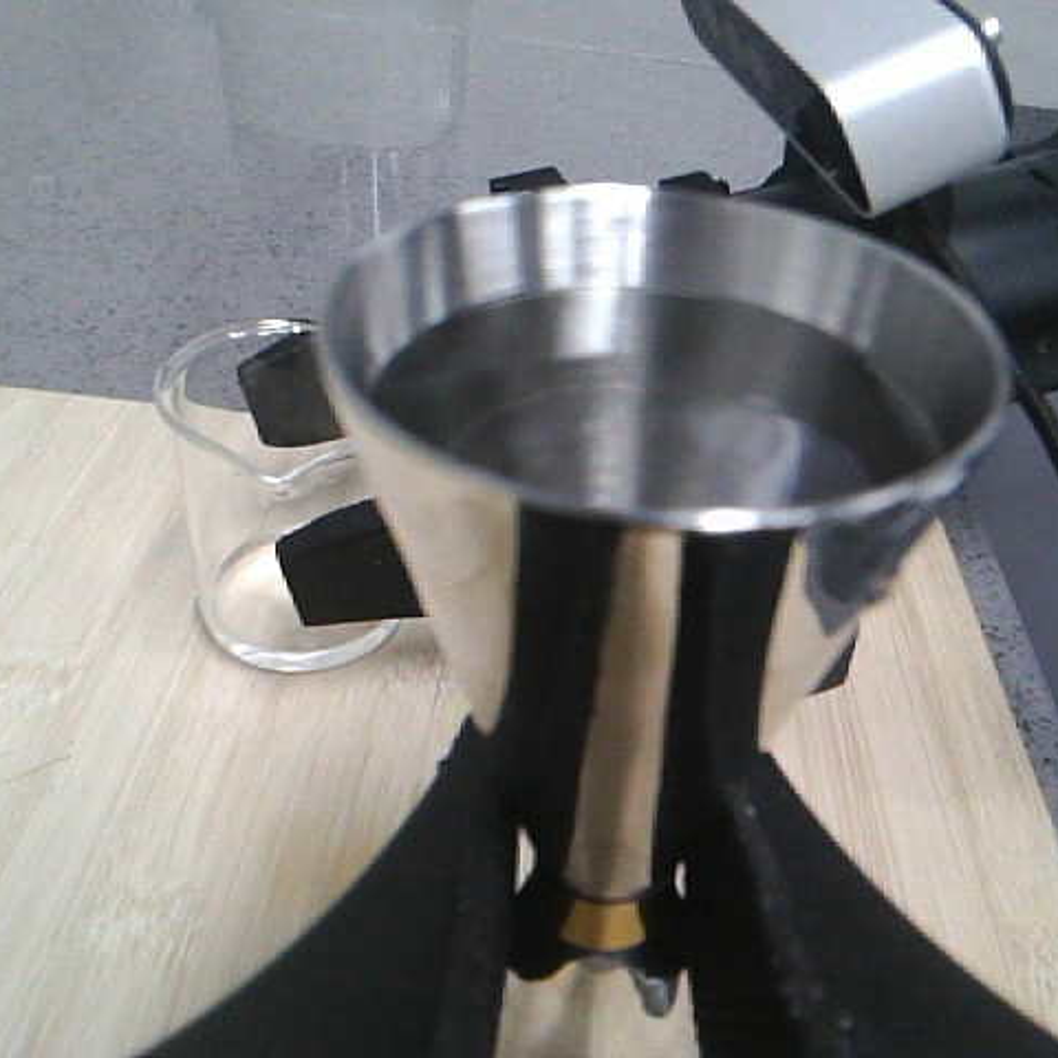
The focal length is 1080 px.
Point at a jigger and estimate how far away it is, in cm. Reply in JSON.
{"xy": [662, 428], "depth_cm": 11.0}
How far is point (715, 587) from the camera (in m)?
0.069
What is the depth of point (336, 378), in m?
0.080
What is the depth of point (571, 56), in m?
0.669
